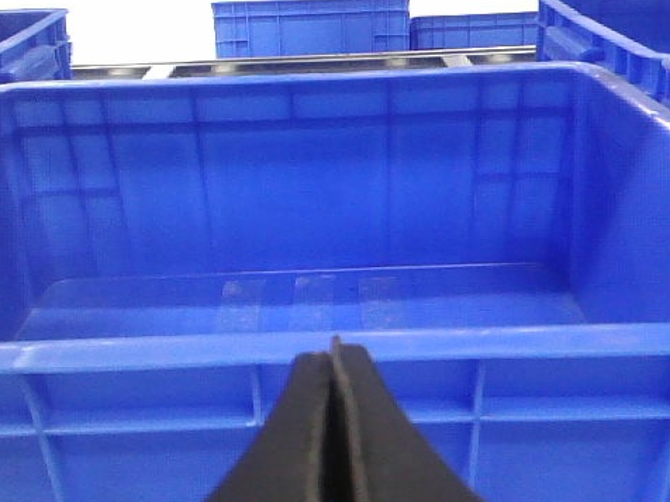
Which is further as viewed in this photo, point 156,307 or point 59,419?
point 156,307

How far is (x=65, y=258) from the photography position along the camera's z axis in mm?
541

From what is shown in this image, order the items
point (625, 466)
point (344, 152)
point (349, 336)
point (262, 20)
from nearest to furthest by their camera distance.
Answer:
point (349, 336), point (625, 466), point (344, 152), point (262, 20)

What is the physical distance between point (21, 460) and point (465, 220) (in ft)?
1.241

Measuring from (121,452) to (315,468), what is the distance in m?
0.170

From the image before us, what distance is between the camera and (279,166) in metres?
0.509

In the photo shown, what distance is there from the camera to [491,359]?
0.212 meters

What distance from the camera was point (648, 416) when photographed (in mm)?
221

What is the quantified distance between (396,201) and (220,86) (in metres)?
0.156

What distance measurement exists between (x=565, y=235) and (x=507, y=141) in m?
0.083

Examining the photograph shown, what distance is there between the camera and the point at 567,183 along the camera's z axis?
0.510 meters

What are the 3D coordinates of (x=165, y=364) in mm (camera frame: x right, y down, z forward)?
(-50, 33, 205)

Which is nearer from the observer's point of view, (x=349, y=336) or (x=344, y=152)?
(x=349, y=336)

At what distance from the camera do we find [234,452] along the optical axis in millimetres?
230

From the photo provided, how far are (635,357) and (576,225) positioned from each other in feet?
1.003

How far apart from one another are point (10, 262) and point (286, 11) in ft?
3.769

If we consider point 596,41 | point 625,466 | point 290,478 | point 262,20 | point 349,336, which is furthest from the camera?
point 262,20

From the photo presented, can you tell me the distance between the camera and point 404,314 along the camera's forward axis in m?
0.504

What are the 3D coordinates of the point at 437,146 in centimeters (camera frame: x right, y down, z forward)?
(7.5, -7.6, 50.5)

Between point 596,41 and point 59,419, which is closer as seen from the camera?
point 59,419

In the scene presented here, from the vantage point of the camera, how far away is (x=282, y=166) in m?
0.509

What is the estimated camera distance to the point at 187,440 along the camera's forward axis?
0.750ft

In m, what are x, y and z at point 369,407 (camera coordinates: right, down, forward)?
(0.005, 0.020, 0.093)
